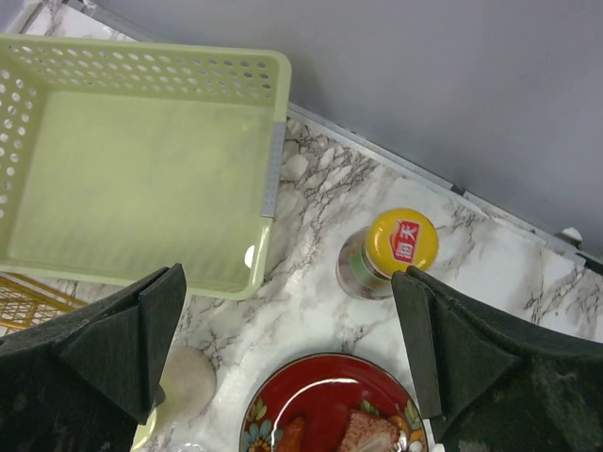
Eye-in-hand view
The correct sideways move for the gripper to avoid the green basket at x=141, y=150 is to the right.
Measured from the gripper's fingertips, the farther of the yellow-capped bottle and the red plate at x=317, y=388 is the red plate.
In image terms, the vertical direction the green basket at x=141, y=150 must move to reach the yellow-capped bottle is down.
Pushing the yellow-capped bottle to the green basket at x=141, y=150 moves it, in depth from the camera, farther
